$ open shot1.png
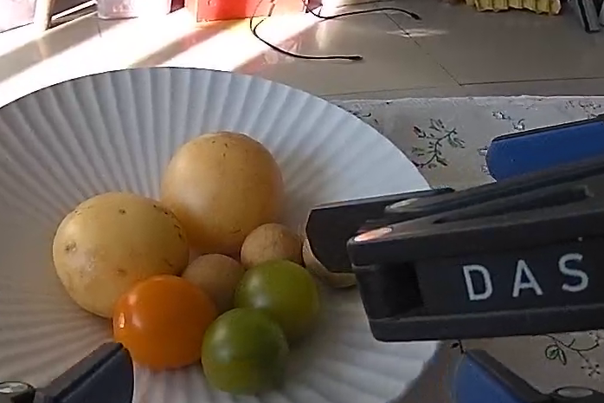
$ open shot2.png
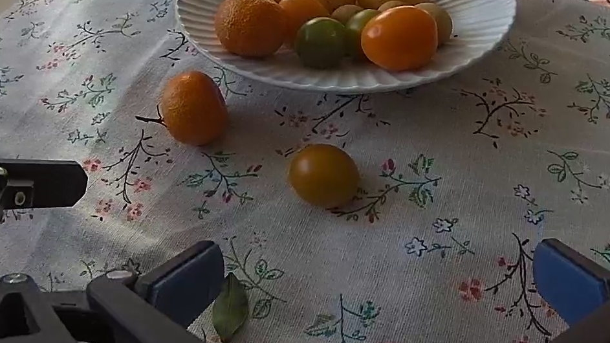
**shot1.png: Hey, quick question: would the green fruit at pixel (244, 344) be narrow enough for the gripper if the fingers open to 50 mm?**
yes

